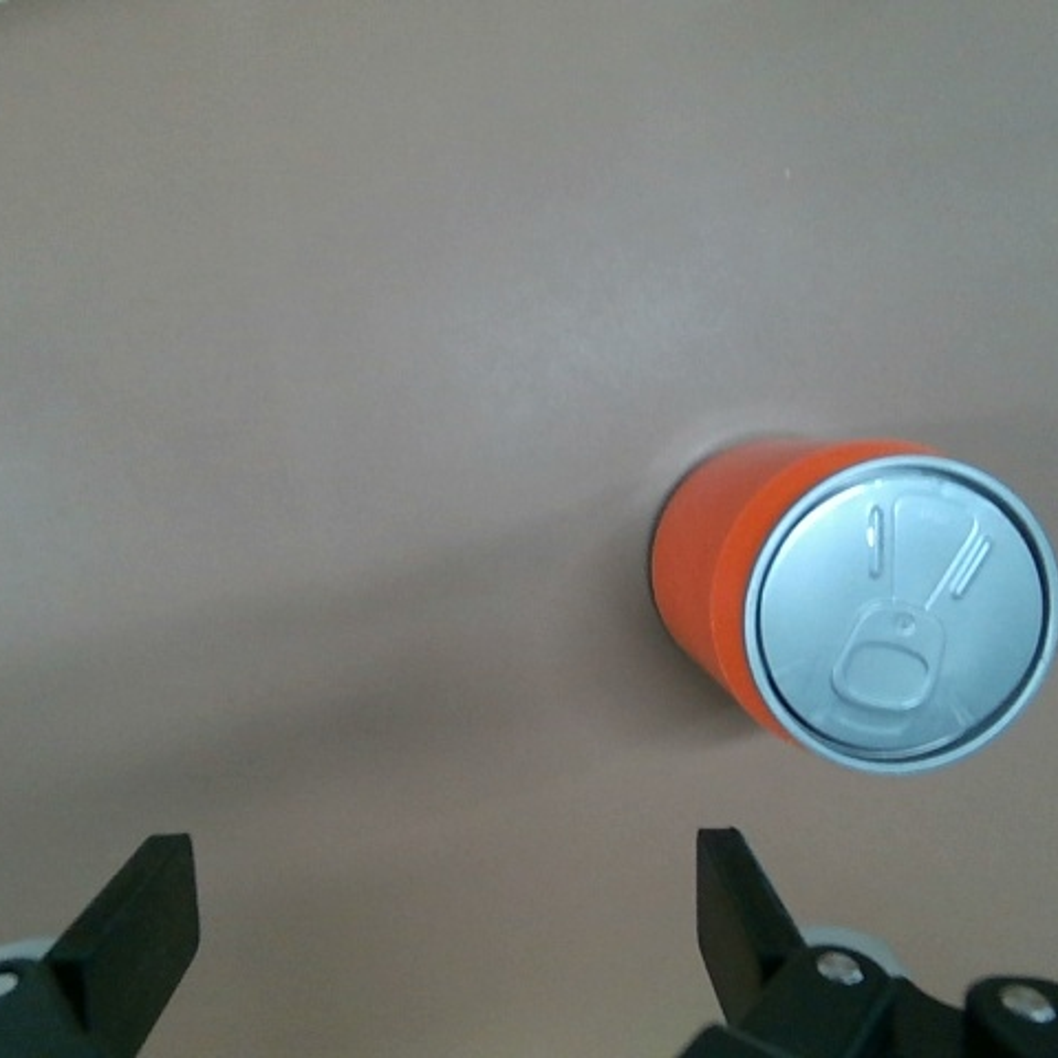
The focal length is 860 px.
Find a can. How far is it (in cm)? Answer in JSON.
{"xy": [862, 589], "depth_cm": 43.4}
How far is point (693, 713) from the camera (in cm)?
64.8
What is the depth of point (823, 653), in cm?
43.9
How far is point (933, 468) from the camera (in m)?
0.429
